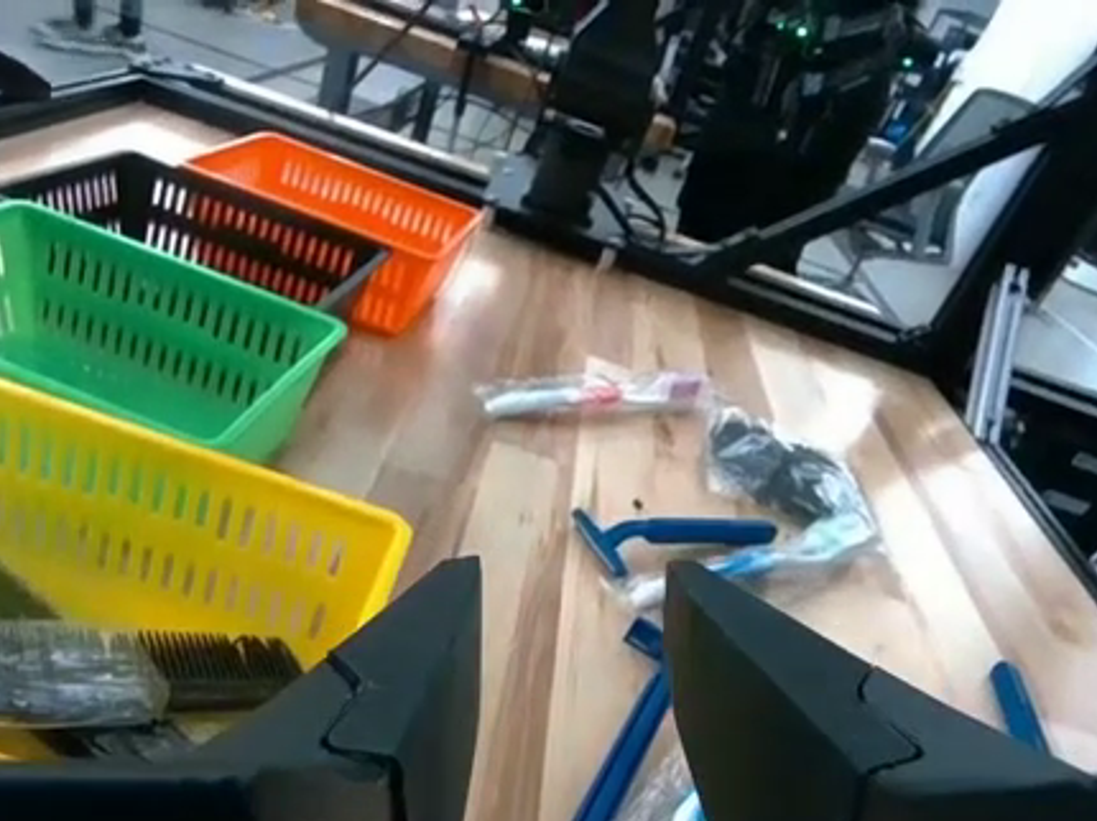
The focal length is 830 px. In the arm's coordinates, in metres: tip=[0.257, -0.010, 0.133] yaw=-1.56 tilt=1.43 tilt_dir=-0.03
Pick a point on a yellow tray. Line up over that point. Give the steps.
Yellow tray: at (161, 536)
Going straight down, the gripper lands: below the picture
Error right in the picture ≈ -0.090 m
Error up in the picture ≈ 0.129 m
Picture right, in the arm's axes = (cos(yaw), sin(yaw)) = (cos(-1.56), sin(-1.56)) = (0.011, -1.000)
Picture up, in the arm's axes = (-sin(yaw), cos(yaw)) = (1.000, 0.011)
Move = error right × picture right + error up × picture up = -0.090 × (0.011, -1.000) + 0.129 × (1.000, 0.011) = (0.128, 0.091) m
New position = tip + move = (0.257, -0.010) + (0.128, 0.091) = (0.385, 0.081) m
Length of the move = √(0.128² + 0.091²) = 0.157 m
Lined up to begin with (within 0.02 m)? 0.157 ≥ 0.02, so no
